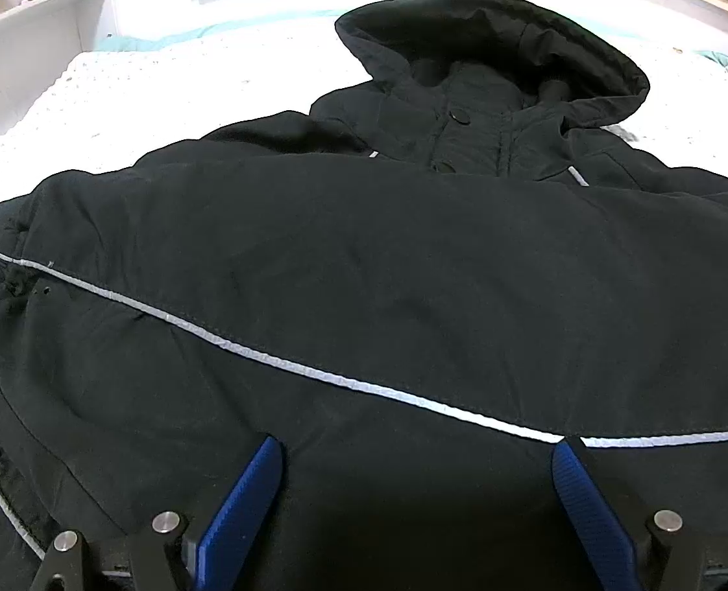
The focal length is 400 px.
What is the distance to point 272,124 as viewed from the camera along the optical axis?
0.798ft

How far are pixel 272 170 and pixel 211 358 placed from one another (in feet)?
0.296

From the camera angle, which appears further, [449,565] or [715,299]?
[715,299]

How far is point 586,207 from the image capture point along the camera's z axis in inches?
5.51

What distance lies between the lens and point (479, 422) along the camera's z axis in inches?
4.09

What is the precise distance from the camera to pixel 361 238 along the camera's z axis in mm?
144

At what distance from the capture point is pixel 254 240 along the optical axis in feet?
0.495

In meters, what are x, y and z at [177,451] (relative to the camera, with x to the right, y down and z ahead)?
(-0.060, 0.047, 0.109)

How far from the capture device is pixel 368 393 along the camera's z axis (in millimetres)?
113

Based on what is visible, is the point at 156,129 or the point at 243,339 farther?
the point at 156,129

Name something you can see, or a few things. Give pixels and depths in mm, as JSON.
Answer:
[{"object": "large black hooded jacket", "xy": [421, 293], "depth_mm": 127}]

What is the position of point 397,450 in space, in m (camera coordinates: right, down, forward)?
(0.008, 0.042, 0.103)

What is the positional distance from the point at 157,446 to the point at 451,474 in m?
0.091

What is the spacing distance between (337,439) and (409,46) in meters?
0.348

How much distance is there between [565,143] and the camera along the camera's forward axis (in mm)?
205

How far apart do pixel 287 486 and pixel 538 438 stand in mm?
71

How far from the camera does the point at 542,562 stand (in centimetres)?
7.6

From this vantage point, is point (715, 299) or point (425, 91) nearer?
point (715, 299)
